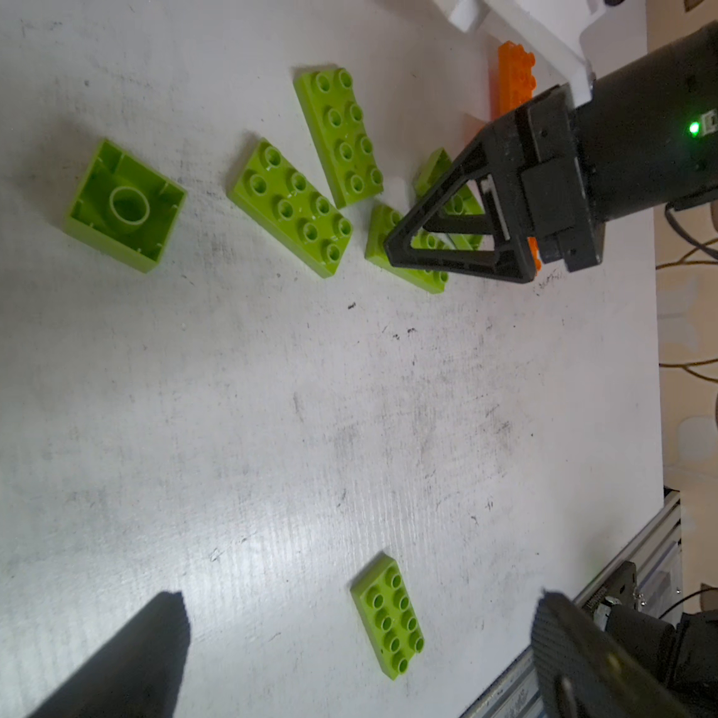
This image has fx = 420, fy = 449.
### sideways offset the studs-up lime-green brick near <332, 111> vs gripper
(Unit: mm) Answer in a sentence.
The left-right offset of the studs-up lime-green brick near <332, 111> with respect to the end effector is 15mm to the left.

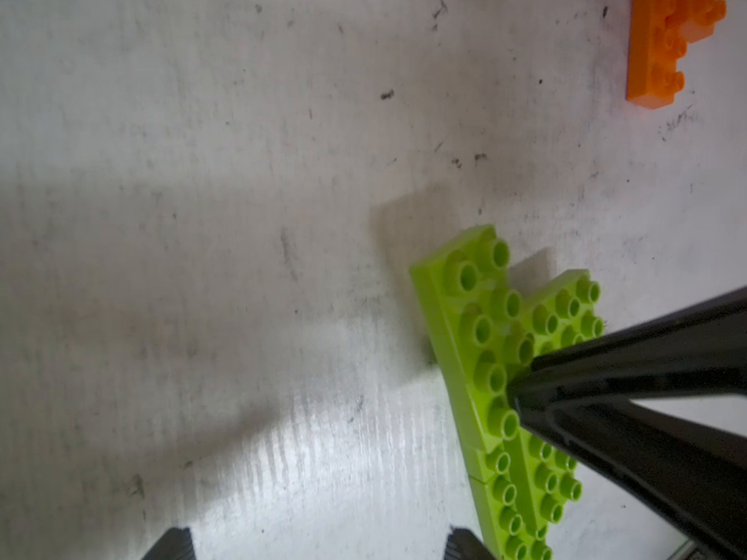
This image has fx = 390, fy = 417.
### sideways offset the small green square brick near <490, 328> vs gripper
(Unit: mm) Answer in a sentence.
The left-right offset of the small green square brick near <490, 328> with respect to the end effector is 63mm to the right.

